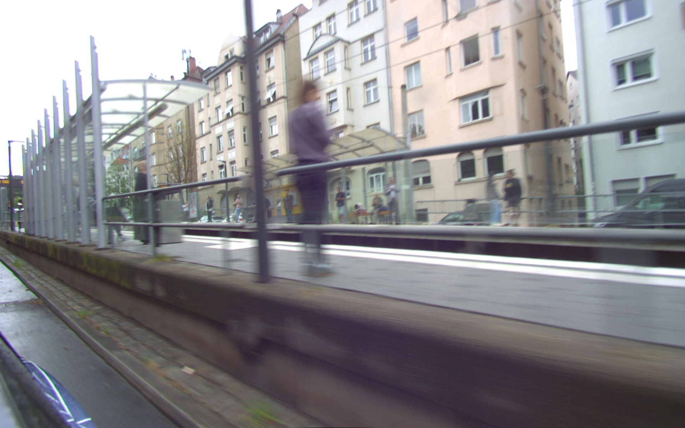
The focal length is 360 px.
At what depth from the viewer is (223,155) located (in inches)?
1589

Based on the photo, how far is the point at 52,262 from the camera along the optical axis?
27.7 feet

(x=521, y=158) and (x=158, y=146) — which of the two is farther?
(x=158, y=146)

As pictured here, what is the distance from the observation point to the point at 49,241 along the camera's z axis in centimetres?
923

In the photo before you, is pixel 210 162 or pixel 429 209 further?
pixel 210 162

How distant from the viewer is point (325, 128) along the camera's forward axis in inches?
118

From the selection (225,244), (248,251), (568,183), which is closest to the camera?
(248,251)

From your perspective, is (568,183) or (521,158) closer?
(521,158)

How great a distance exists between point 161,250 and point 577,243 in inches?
352

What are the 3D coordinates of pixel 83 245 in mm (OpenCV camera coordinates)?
(-5277, 665, 7413)

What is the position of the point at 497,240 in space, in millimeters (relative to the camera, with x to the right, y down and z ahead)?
(4362, 736, 9696)

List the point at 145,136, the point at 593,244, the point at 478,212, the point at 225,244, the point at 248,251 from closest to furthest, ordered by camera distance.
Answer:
the point at 478,212, the point at 248,251, the point at 225,244, the point at 145,136, the point at 593,244

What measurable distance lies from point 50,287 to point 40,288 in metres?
0.21

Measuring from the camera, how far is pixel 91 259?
5641mm

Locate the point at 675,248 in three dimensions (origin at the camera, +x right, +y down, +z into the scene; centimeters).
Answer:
(695, 72, 732)

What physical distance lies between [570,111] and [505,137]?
0.94 feet

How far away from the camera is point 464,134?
1.78m

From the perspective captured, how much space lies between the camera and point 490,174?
37.3ft

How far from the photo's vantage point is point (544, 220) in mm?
1581

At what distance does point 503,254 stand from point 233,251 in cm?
810

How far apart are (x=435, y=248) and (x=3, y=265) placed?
558 inches

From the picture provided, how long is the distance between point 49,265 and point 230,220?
847 cm

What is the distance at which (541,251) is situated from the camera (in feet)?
31.3
